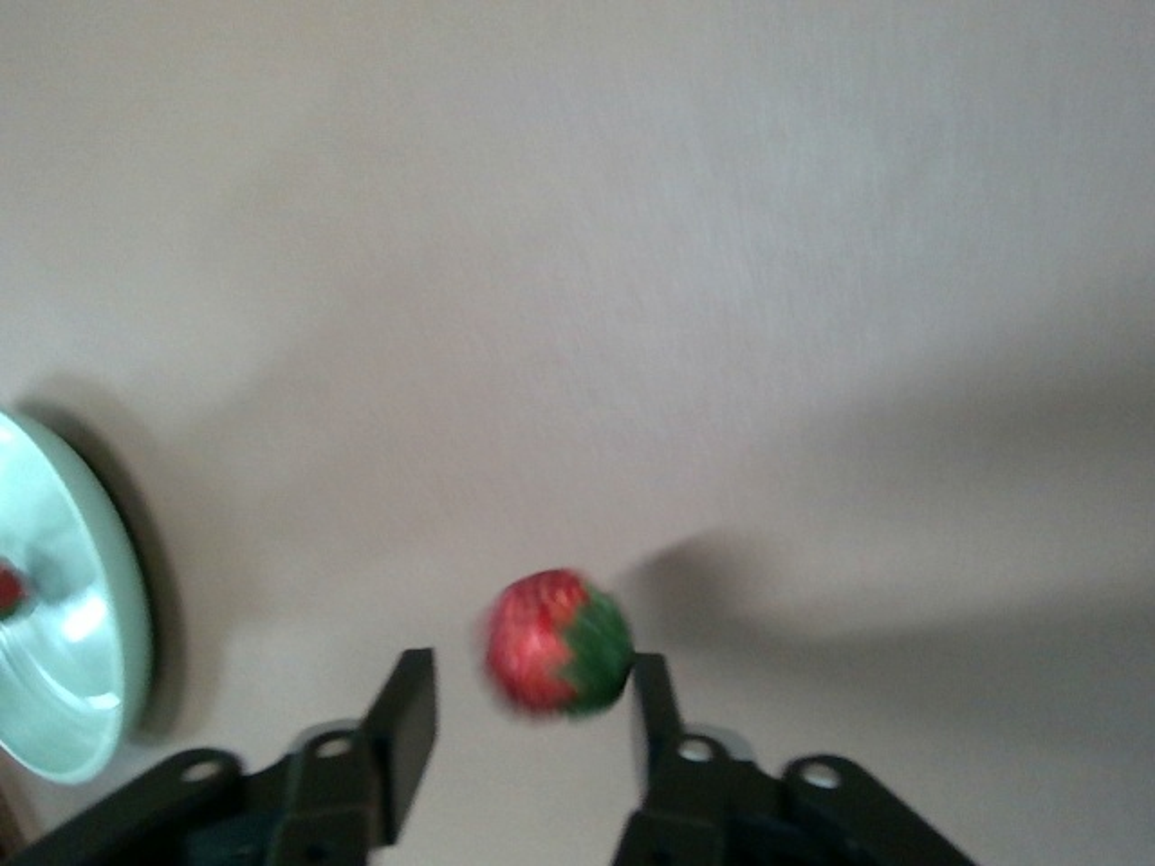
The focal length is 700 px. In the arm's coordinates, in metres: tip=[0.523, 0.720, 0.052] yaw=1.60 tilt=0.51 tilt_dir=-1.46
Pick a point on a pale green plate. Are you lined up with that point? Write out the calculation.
Pale green plate: at (78, 644)
Where the gripper would land: (631, 608)
Gap right in the picture ≈ -0.307 m
Gap up in the picture ≈ -0.074 m
Picture right, in the arm's axes = (cos(yaw), sin(yaw)) = (cos(1.60), sin(1.60)) = (-0.029, 1.000)
Picture up, in the arm's axes = (-sin(yaw), cos(yaw)) = (-1.000, -0.029)
Move = gap right × picture right + gap up × picture up = -0.307 × (-0.029, 1.000) + (-0.074) × (-1.000, -0.029) = (0.083, -0.305) m
Goal = tip + move = (0.523, 0.720) + (0.083, -0.305) = (0.606, 0.415) m
Distance to move = √(0.083² + (-0.305)²) = 0.316 m
Lined up (within 0.02 m)? 0.316 ≥ 0.02, so no
